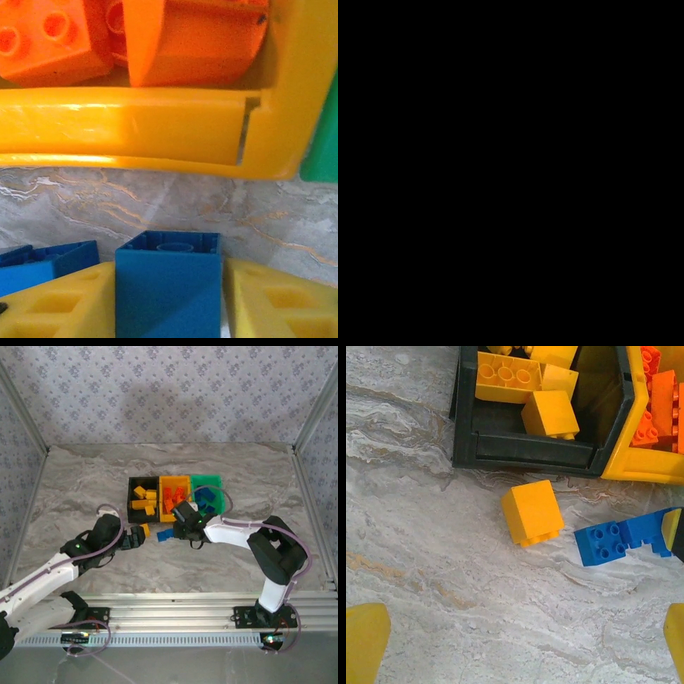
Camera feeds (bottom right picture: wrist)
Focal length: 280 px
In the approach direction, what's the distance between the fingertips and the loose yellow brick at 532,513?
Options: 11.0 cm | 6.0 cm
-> 11.0 cm
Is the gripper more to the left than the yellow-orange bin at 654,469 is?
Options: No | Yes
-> Yes
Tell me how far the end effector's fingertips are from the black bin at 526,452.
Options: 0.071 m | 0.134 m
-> 0.134 m
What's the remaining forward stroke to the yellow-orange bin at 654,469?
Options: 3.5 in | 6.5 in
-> 6.5 in
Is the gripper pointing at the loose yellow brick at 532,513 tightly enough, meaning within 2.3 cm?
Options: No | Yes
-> Yes
